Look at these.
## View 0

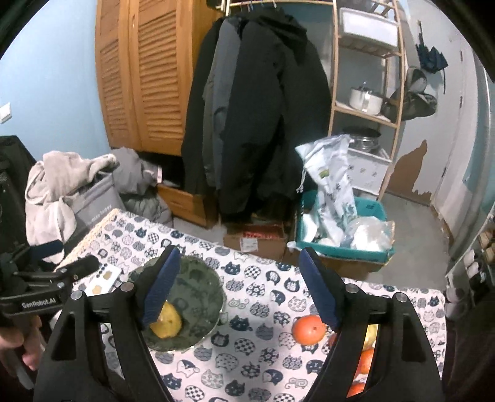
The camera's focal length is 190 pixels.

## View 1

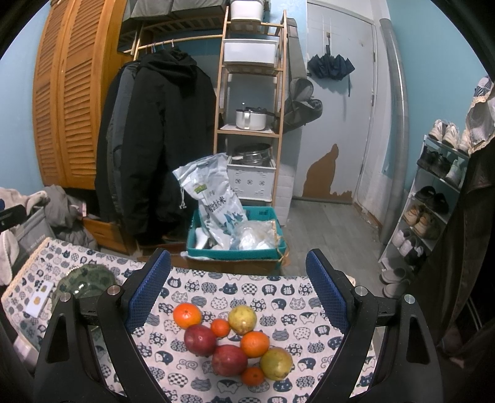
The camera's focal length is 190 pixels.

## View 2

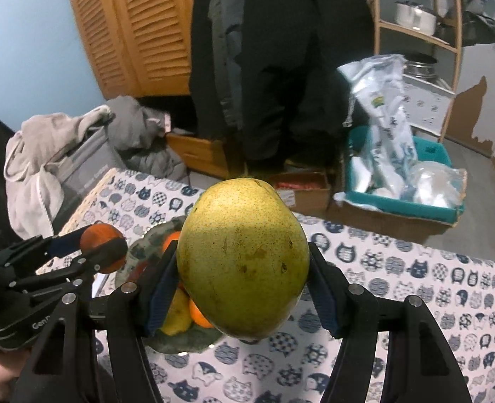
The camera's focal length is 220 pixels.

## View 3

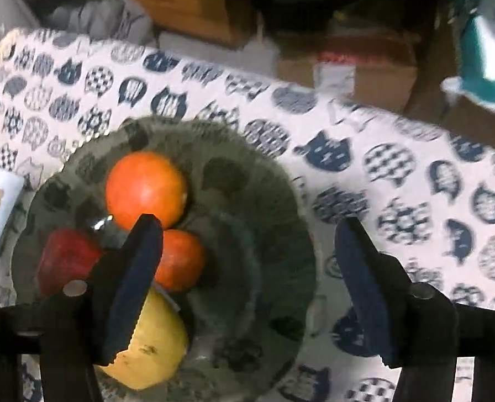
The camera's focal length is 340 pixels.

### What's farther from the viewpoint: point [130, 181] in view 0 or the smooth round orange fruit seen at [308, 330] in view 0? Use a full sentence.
When point [130, 181] in view 0 and the smooth round orange fruit seen at [308, 330] in view 0 are compared by camera distance, the farther is point [130, 181] in view 0.

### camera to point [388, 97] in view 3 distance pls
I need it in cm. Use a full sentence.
Point [388, 97] in view 3 has a depth from the camera of 59 centimetres.

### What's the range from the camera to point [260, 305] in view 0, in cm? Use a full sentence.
Looking through the camera, point [260, 305] in view 0 is about 35 centimetres away.

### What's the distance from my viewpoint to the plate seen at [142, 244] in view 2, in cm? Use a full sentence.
From the lens, the plate seen at [142, 244] in view 2 is about 38 centimetres away.

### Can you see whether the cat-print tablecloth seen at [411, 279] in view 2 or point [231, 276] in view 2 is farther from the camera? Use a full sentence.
Between point [231, 276] in view 2 and the cat-print tablecloth seen at [411, 279] in view 2, the one that lies farther from the camera is the cat-print tablecloth seen at [411, 279] in view 2.

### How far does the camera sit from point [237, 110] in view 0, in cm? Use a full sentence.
By my estimate, point [237, 110] in view 0 is 52 centimetres from the camera.

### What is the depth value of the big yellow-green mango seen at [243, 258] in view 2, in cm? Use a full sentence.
The z-distance from the camera to the big yellow-green mango seen at [243, 258] in view 2 is 8 centimetres.

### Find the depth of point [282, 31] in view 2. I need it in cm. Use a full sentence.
The distance between the lens and point [282, 31] in view 2 is 36 centimetres.

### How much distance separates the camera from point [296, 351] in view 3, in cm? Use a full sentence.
The distance between the lens and point [296, 351] in view 3 is 22 centimetres.

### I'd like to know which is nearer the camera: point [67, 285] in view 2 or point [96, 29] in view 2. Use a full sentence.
Comparing point [67, 285] in view 2 with point [96, 29] in view 2, the nearer to the camera is point [67, 285] in view 2.

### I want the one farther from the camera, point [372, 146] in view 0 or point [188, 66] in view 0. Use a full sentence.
Comparing point [372, 146] in view 0 with point [188, 66] in view 0, the object at greater depth is point [372, 146] in view 0.

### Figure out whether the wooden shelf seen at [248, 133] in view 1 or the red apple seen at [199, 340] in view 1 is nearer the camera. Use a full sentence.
Looking at the red apple seen at [199, 340] in view 1 and the wooden shelf seen at [248, 133] in view 1, the camera sits closer to the red apple.

